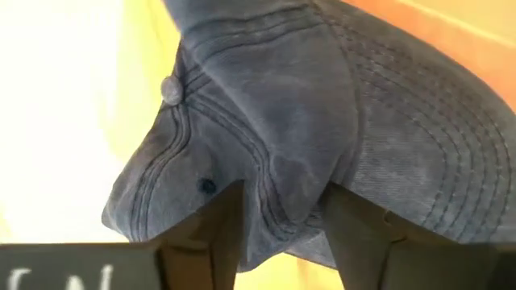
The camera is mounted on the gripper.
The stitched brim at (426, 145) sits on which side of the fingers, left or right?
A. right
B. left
A. right
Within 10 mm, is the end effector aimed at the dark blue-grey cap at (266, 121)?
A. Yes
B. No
B. No
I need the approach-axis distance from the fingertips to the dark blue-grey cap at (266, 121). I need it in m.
0.005 m
